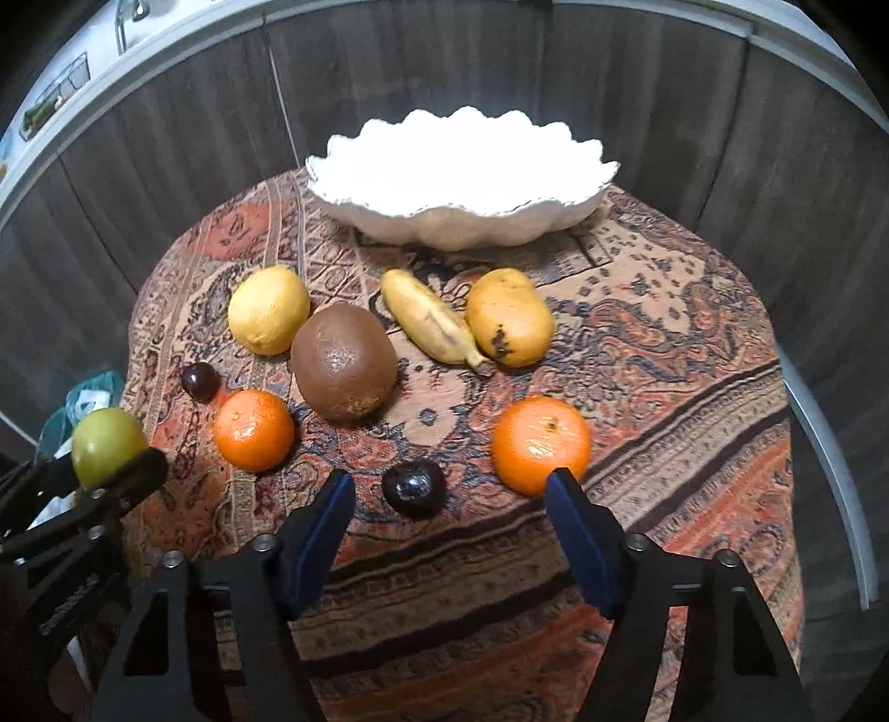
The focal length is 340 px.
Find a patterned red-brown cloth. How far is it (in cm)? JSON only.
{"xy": [667, 345], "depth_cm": 20.7}
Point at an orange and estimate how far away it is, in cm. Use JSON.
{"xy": [540, 445], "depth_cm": 13.9}
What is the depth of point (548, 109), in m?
0.455
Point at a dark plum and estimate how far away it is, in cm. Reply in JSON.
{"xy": [414, 489], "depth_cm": 14.4}
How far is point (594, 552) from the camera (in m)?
0.071
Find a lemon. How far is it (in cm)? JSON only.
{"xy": [268, 317], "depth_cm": 18.1}
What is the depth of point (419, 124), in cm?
33.3
